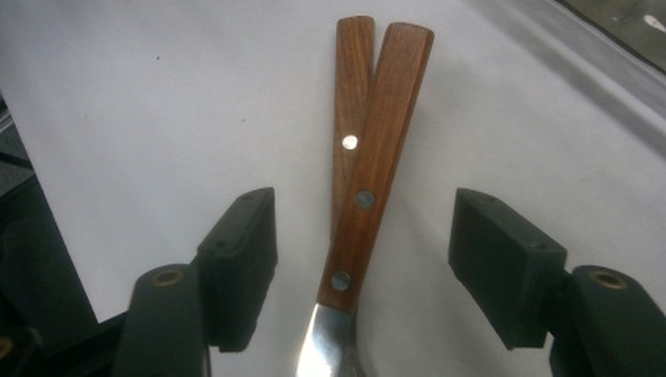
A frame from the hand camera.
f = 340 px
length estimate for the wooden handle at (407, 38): 10cm
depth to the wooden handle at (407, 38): 11cm
